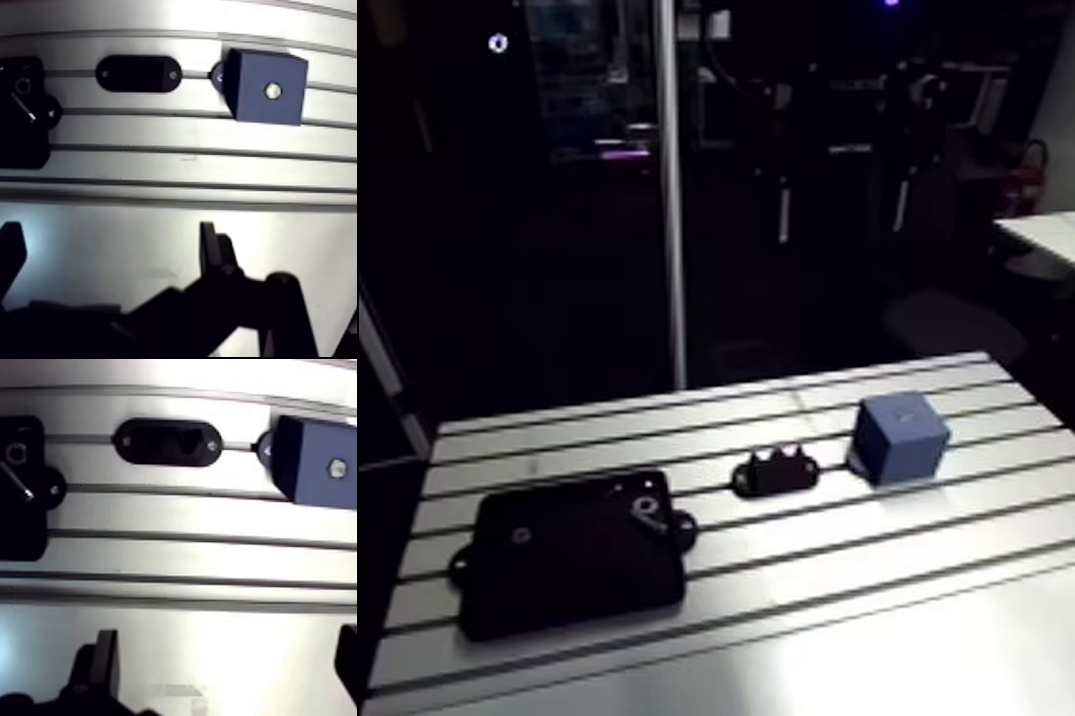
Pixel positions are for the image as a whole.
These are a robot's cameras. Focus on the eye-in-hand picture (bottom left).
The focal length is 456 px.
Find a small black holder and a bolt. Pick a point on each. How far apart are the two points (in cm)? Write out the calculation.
Small black holder: pixel (167, 443), depth ≈ 41.5 cm
Bolt: pixel (18, 481), depth ≈ 42.8 cm
Offset in the image plane ≈ 15.0 cm
Depth offset = 42.8 - 41.5 = 1.3 cm
Distance = √(offset in the image plane² + depth offset²) = √(15.0² + 1.3²) = 15.1 cm
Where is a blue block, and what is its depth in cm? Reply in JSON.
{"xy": [327, 463], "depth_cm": 36.5}
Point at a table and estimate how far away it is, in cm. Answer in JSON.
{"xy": [160, 560], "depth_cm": 48.3}
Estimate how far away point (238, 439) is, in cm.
42.3
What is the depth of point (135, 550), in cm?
47.8
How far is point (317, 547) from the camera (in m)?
0.478
